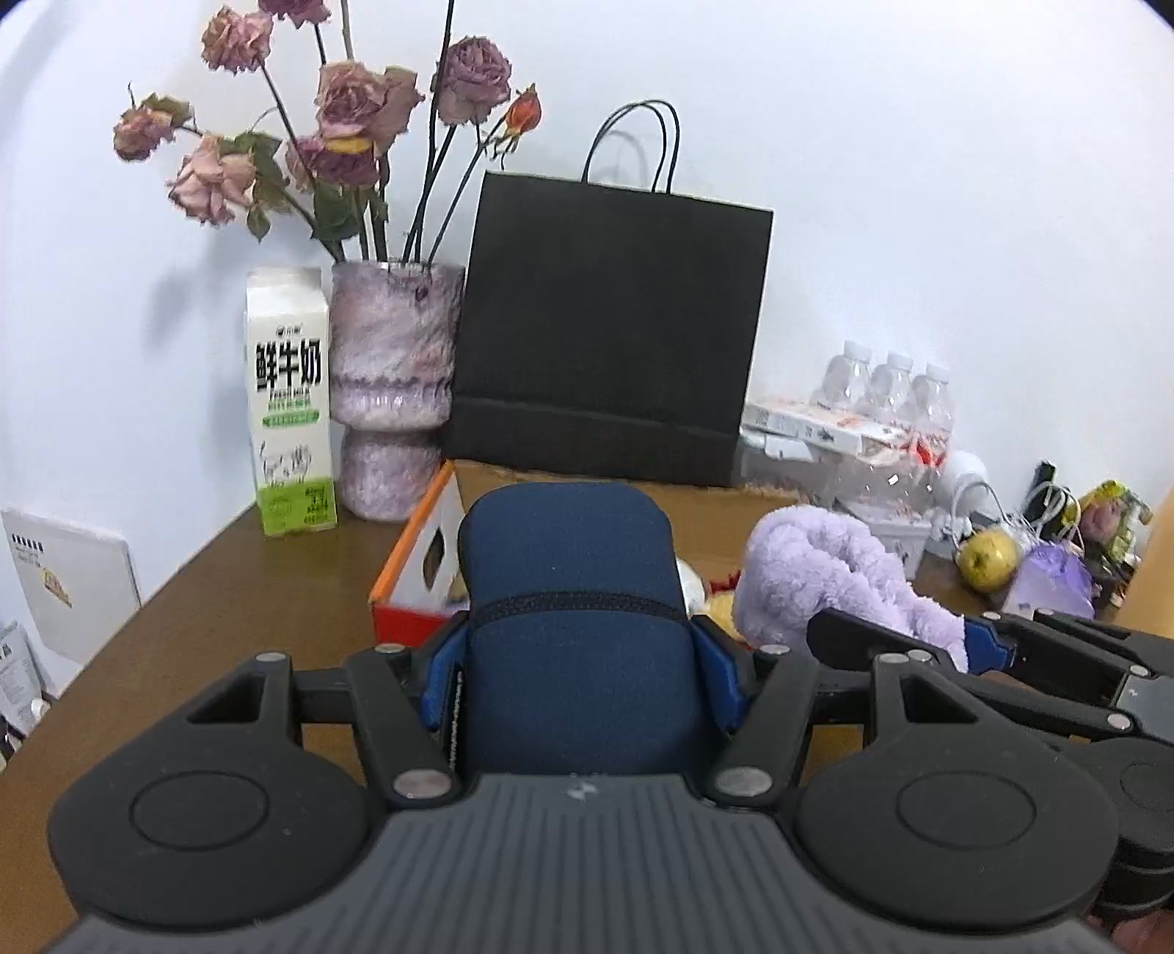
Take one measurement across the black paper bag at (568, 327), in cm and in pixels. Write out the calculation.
True size ≈ 24.6 cm
Endpoints: (462, 313), (751, 353)
Size in the image = √((751 − 462)² + (353 − 313)²) = 292 px
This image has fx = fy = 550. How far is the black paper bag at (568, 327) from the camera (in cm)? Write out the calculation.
Distance = focal length × true size ÷ size in the image = 550 × 24.6 ÷ 292 = 46.3 cm
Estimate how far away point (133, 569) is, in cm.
63.6
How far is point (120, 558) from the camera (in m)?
0.622
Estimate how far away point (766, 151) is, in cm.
47.9
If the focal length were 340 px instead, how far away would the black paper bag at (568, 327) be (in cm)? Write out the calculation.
Distance = focal length × true size ÷ size in the image = 340 × 24.6 ÷ 292 = 28.6 cm
